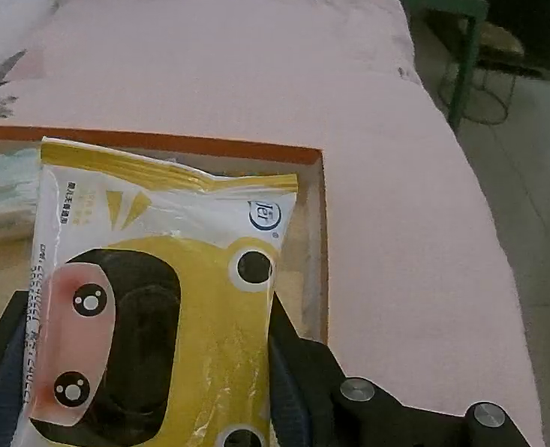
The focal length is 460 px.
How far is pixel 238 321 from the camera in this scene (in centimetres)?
10.9

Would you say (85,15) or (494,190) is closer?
(85,15)

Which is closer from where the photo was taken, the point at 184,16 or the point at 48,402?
the point at 48,402

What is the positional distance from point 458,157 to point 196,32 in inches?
13.67

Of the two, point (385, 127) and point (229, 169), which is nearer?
point (229, 169)

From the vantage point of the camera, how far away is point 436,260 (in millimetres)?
317

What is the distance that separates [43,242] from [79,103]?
34.9 cm

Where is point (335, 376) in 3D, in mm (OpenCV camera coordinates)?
(13, 31, 91)

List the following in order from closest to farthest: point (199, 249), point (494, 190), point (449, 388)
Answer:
1. point (199, 249)
2. point (449, 388)
3. point (494, 190)

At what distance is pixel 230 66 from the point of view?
48.3 centimetres

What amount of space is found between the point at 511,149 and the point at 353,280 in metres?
1.340

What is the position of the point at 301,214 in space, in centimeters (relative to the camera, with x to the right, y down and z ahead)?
(1.9, -0.6, 32.9)

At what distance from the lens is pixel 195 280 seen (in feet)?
0.370

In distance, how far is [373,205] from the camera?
13.77 inches

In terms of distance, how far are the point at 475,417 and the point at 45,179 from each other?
0.400 feet

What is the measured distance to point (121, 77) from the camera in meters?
0.453

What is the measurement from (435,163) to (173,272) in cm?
33.6

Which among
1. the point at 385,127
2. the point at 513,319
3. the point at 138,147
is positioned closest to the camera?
the point at 513,319

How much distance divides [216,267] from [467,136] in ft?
4.842

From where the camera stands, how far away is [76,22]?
558 mm

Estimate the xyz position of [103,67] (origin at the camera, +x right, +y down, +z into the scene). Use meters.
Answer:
(-0.185, -0.173, 0.465)

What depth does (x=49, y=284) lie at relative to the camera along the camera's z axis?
107 mm

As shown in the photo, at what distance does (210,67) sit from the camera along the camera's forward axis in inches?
18.82
